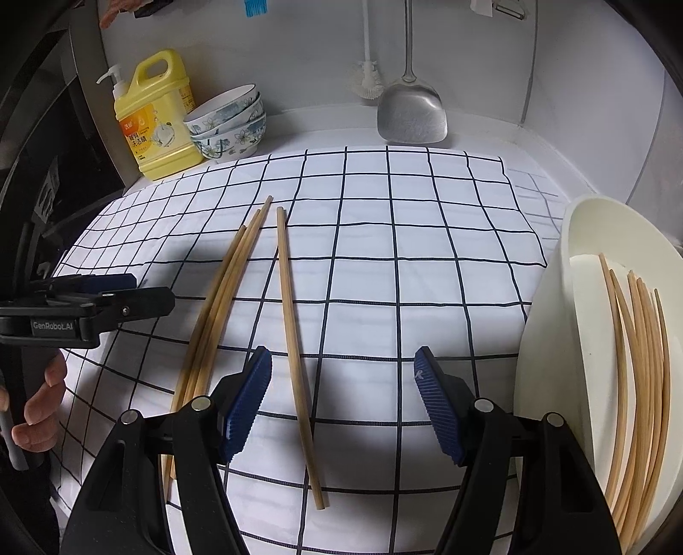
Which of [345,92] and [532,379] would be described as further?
[345,92]

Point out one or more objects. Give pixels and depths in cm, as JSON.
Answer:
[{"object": "yellow detergent bottle", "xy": [158, 119], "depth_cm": 25.8}, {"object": "hanging metal spatula", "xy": [411, 111], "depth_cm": 26.4}, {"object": "cream utensil holder", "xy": [555, 324], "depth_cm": 8.2}]

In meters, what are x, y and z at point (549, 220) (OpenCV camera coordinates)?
(0.222, -0.077, 0.209)

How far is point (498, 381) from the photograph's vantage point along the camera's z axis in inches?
5.20

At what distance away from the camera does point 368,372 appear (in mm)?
145

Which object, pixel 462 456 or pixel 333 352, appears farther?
pixel 333 352

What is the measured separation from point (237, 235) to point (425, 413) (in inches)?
8.13

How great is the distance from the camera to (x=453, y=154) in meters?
0.253

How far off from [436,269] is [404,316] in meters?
0.048

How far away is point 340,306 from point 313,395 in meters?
0.061

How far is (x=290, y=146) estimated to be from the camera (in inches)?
13.41

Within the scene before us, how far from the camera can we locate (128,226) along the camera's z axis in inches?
10.59

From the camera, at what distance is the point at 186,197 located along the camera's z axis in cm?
27.5

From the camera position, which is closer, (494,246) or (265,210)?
(494,246)

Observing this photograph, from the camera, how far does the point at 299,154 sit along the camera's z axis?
27.7cm

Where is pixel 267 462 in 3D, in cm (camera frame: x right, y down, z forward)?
(-4.1, 9.3, 11.7)

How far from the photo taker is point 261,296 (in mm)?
182

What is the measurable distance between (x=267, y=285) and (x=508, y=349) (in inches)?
6.83
